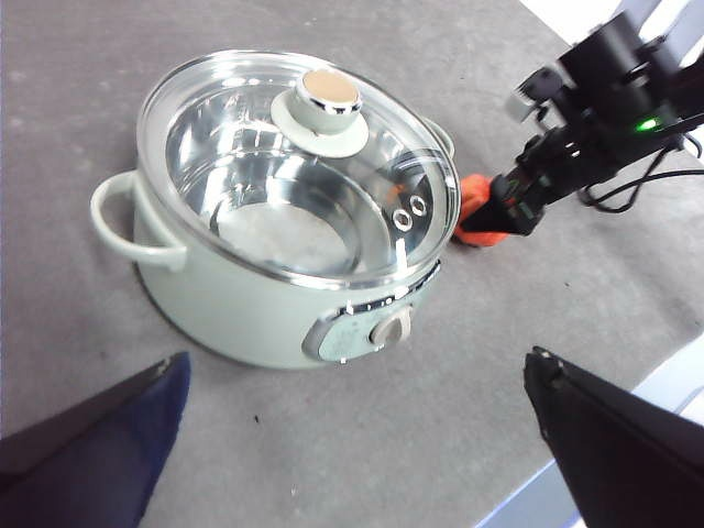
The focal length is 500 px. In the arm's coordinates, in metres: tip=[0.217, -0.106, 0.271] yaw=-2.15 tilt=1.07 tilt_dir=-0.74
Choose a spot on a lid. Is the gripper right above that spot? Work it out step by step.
Lid: at (282, 156)
Where the gripper would land: below the picture
Offset right in the picture ≈ -0.022 m
Offset up in the picture ≈ 0.302 m
Picture right, in the arm's axes = (cos(yaw), sin(yaw)) = (cos(-2.15), sin(-2.15)) = (-0.547, -0.837)
Picture up, in the arm's axes = (-sin(yaw), cos(yaw)) = (0.837, -0.547)
Move = offset right · picture right + offset up · picture up = -0.022 · (-0.547, -0.837) + 0.302 · (0.837, -0.547) = (0.265, -0.147) m
New position = tip + move = (0.217, -0.106) + (0.265, -0.147) = (0.482, -0.253) m
Length of the move = √(0.265² + (-0.147)²) = 0.303 m
Lined up (within 0.02 m)? 0.303 ≥ 0.02, so no
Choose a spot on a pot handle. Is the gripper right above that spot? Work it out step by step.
Pot handle: at (169, 257)
Where the gripper would land: below the picture
Offset right in the picture ≈ -0.081 m
Offset up in the picture ≈ 0.139 m
Picture right, in the arm's axes = (cos(yaw), sin(yaw)) = (cos(-2.15), sin(-2.15)) = (-0.547, -0.837)
Picture up, in the arm's axes = (-sin(yaw), cos(yaw)) = (0.837, -0.547)
Move = offset right · picture right + offset up · picture up = -0.081 · (-0.547, -0.837) + 0.139 · (0.837, -0.547) = (0.161, -0.008) m
New position = tip + move = (0.217, -0.106) + (0.161, -0.008) = (0.378, -0.114) m
Length of the move = √(0.161² + (-0.008)²) = 0.161 m
Lined up (within 0.02 m)? 0.161 ≥ 0.02, so no
